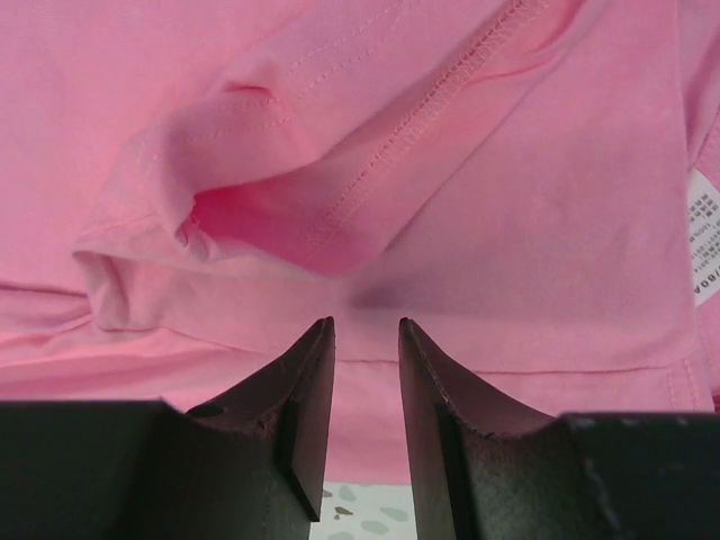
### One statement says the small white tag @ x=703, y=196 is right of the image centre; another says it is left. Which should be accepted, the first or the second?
the first

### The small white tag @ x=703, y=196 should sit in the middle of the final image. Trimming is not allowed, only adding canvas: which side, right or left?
right

